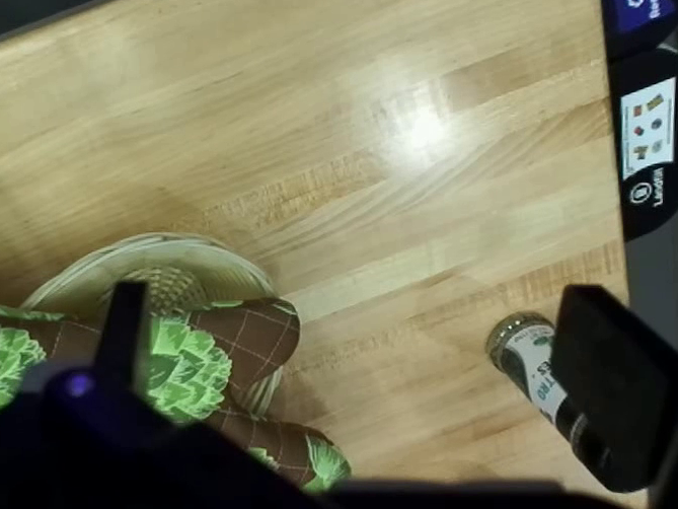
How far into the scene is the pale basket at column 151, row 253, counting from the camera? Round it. Roughly 16 inches.
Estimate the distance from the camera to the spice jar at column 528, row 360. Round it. Roughly 21 inches from the viewpoint.
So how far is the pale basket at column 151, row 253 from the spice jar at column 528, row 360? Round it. It comes to 11 inches.
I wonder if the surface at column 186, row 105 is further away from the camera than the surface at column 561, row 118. no
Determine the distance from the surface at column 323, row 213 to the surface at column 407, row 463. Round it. About 9 inches.
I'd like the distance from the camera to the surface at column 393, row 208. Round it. Close to 19 inches.
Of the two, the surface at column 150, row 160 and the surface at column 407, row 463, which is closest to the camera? the surface at column 150, row 160
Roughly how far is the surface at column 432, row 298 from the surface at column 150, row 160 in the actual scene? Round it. About 9 inches apart.
